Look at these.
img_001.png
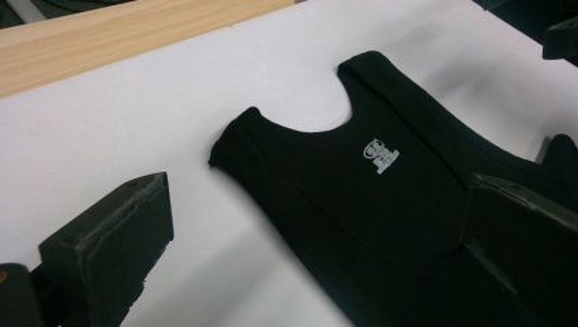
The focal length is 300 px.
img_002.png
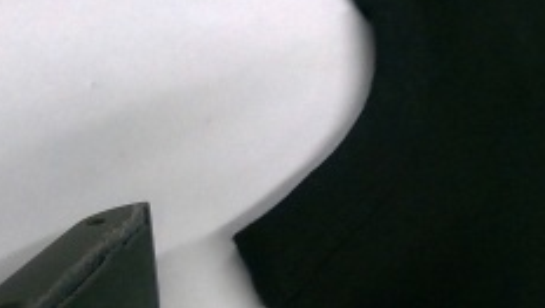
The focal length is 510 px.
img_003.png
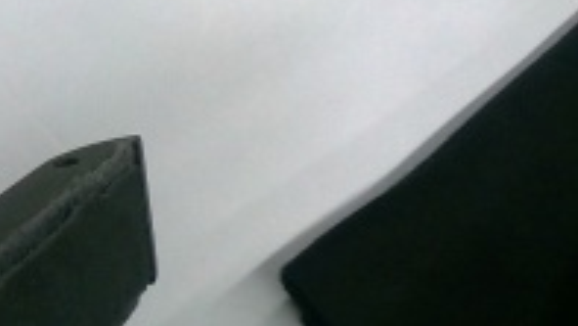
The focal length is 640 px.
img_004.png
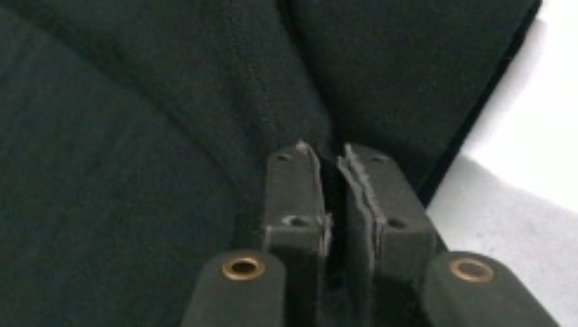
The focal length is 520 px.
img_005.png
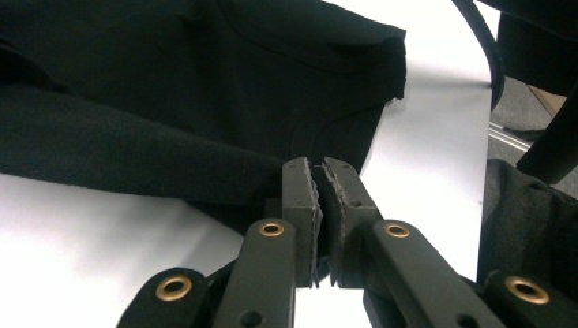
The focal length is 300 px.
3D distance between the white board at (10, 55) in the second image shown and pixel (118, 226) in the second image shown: 7 cm
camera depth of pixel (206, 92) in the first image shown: 23 cm
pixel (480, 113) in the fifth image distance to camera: 27 cm
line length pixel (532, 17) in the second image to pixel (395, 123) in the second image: 8 cm
